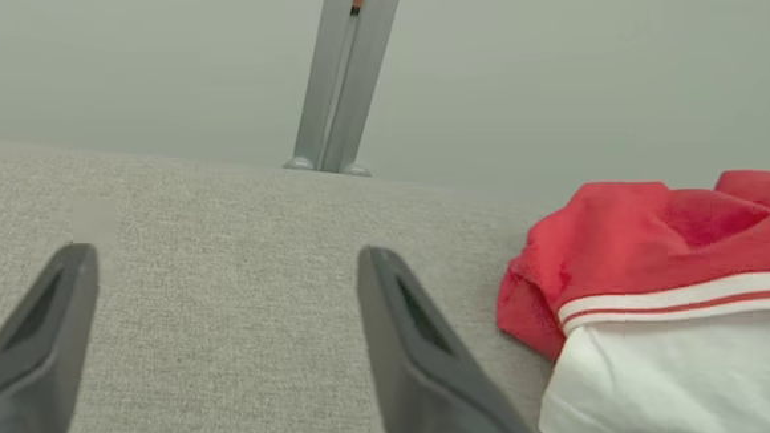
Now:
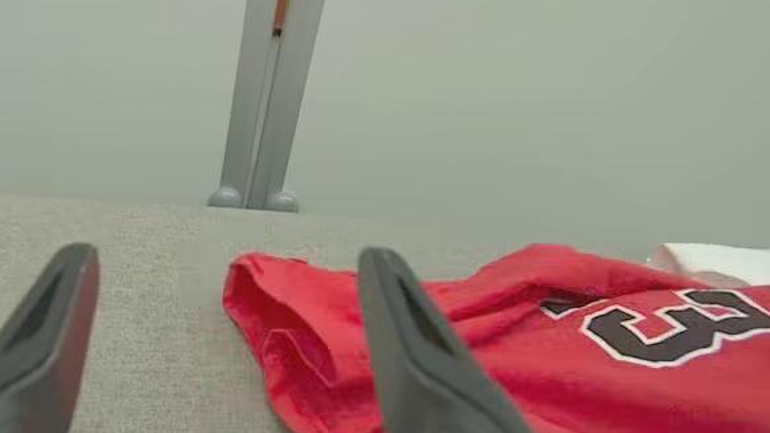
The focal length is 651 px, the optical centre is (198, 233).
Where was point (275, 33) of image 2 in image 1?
[353, 12]
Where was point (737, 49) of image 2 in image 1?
out of view
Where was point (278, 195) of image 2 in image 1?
[350, 166]
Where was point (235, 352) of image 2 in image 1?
[331, 295]
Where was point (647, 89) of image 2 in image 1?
[738, 68]
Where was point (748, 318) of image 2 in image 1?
moved
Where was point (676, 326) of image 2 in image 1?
moved
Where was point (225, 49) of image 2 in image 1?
[304, 20]
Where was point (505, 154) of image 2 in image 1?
[585, 132]
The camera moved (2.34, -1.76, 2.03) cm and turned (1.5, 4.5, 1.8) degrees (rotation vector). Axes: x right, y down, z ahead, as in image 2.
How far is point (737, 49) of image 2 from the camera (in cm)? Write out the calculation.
Same point in image 1: out of view, so can't triangulate
Depth ≈ 75.2 cm
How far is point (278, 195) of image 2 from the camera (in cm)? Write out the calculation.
Same point in image 1: (350, 166)
Lens distortion: small
Without the rotation = (350, 166) rotated by (-1.5, -4.5, -1.8) degrees = (295, 180)
Shift in x = 295 - 278 = 17 px
Pixels from centre = 295 - 198 = 97 px
Depth = (focal length * move right - pixels from centre * move ahead) / shift = (651 * 2.34 - 97 * 2.03) / 17 = (1523.34 - 196.91) / 17 = 1326.43 / 17 = 78.0 cm
